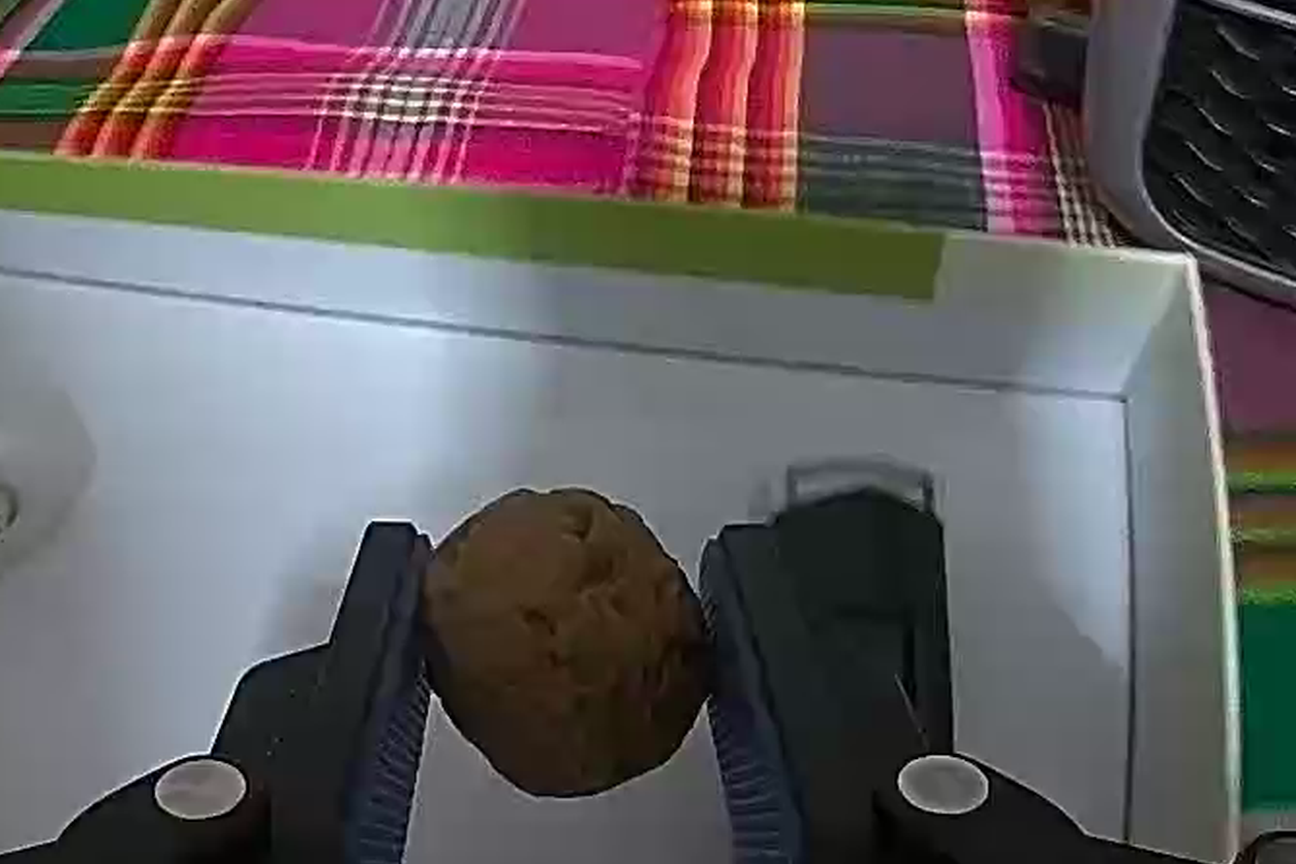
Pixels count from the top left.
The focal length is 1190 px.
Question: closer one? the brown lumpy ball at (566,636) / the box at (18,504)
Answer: The brown lumpy ball.

